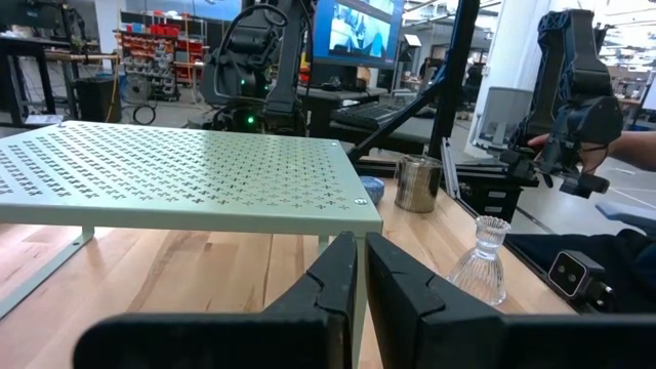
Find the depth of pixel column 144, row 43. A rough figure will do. 296cm
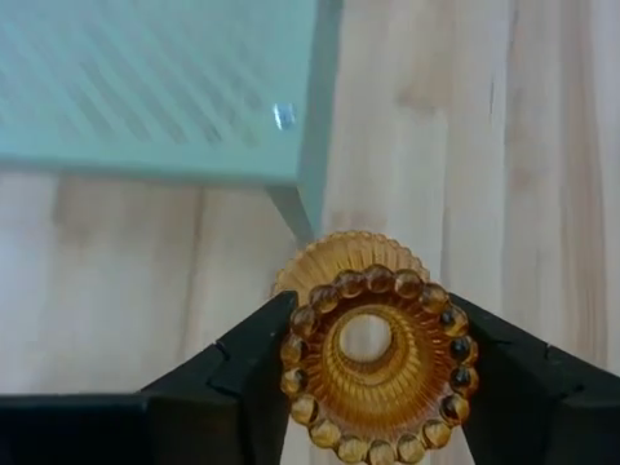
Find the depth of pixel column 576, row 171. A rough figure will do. 36cm
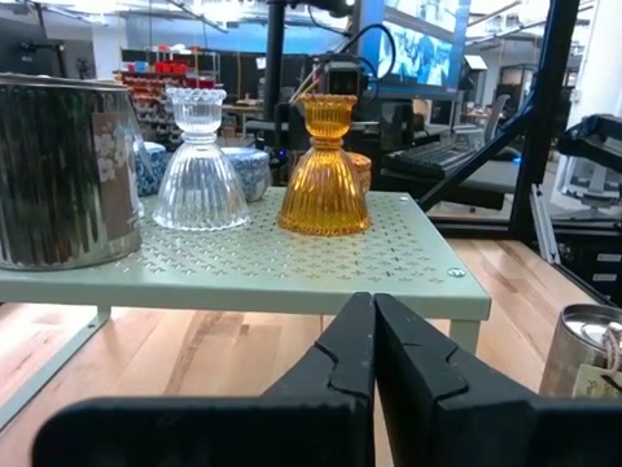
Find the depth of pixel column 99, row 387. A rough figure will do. 36cm
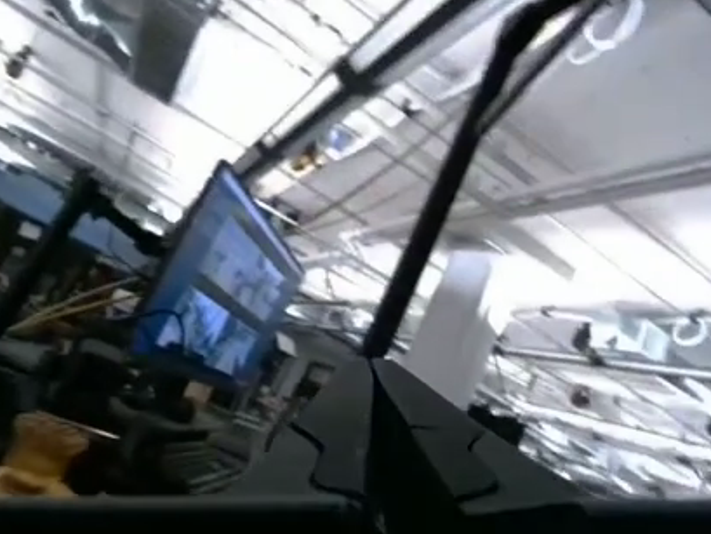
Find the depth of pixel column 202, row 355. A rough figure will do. 125cm
